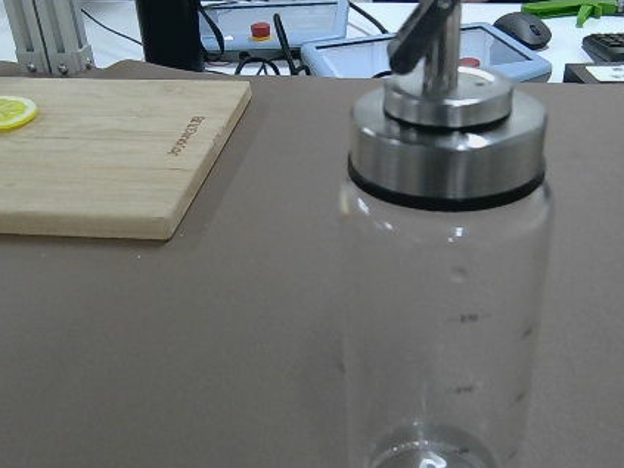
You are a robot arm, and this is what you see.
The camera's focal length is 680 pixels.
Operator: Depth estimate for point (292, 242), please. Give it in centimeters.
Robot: Its depth is about 42.2 centimeters.
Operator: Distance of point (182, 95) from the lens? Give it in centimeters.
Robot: The depth is 59.3 centimeters.
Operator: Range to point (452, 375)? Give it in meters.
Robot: Around 0.185 meters.
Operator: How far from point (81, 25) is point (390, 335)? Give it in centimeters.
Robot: About 60.0 centimeters, straight-line.
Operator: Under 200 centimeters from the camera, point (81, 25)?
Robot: yep
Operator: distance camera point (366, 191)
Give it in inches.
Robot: The camera is 6.8 inches from point (366, 191).
